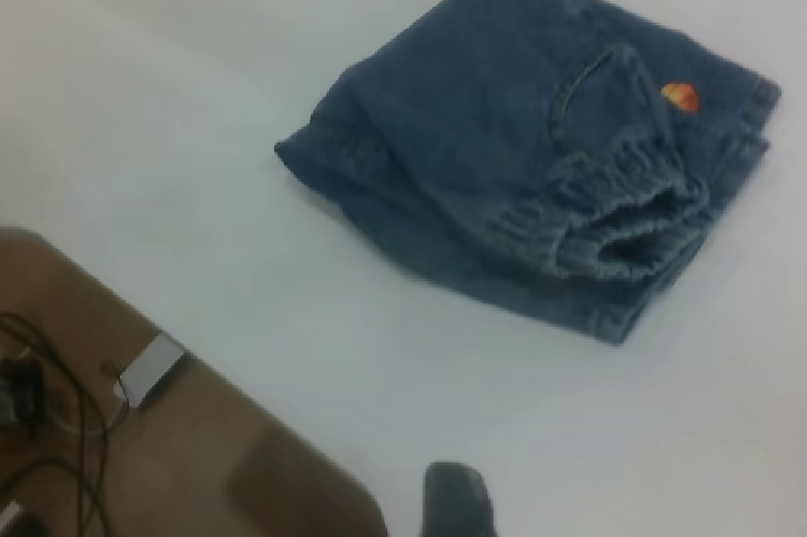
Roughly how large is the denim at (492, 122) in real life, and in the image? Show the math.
True size ≈ 25.6 cm
Opposite edges: (370, 56), (705, 237)
Size in the image = √((705 - 370)² + (237 - 56)²) = 381 px
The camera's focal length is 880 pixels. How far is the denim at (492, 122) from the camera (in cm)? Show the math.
Distance from the camera = focal length × true size / size in the image = 880 × 25.6 / 381 = 59.1 cm
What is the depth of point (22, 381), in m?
1.544
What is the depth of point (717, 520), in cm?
48.6
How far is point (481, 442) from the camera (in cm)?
52.1
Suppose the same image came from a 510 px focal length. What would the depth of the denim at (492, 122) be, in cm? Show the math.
Distance from the camera = focal length × true size / size in the image = 510 × 25.6 / 381 = 34.3 cm
